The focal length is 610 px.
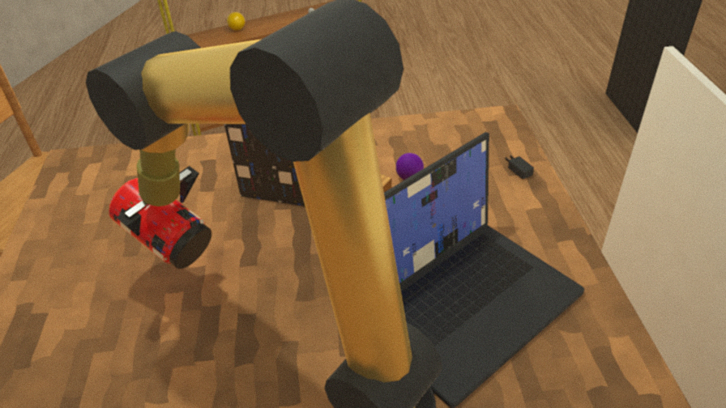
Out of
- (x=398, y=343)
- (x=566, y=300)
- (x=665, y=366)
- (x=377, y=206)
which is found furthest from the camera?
(x=566, y=300)

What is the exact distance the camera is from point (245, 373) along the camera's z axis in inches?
35.78

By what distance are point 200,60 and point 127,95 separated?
117mm

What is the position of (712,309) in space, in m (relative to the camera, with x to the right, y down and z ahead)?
(0.756, 0.229, 1.317)

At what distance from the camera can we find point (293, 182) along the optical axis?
1.15 meters

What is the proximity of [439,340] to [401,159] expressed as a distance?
1.350 ft

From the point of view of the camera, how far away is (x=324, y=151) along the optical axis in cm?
53.9

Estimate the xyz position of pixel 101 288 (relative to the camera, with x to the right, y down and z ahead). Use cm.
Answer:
(-45.0, 14.6, 104.8)

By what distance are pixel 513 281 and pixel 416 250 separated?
168mm

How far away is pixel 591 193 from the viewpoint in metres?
2.51

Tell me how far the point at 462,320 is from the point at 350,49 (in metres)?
0.57

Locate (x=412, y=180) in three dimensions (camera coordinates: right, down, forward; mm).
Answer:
(74, -36, 917)

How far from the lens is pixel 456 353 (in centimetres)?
90.6

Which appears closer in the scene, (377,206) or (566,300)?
(377,206)

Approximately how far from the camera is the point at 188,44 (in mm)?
733

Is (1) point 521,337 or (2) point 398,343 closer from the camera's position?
(2) point 398,343

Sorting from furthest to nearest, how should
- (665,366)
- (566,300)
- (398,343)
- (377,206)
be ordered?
(566,300) → (665,366) → (398,343) → (377,206)

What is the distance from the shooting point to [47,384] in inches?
35.78

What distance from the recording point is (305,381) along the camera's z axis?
0.89 m

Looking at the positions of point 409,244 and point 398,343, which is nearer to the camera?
point 398,343

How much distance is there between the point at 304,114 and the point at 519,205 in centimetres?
76.6

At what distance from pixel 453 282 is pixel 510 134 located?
0.47 m

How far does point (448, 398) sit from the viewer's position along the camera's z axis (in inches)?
33.49
